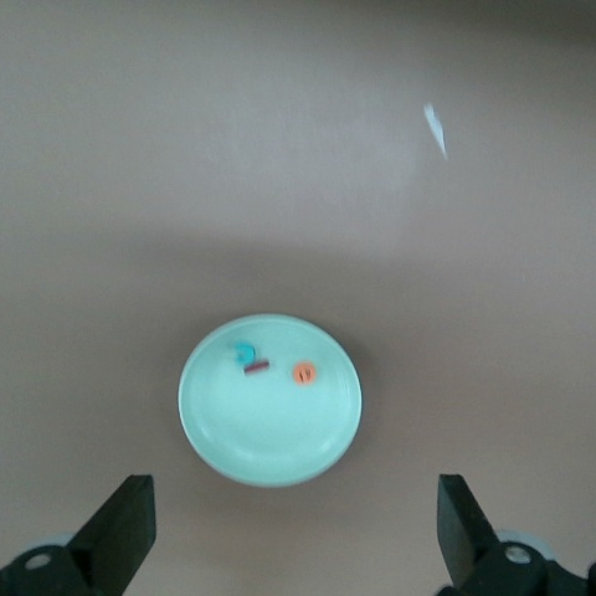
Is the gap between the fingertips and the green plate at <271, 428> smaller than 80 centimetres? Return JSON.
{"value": true}
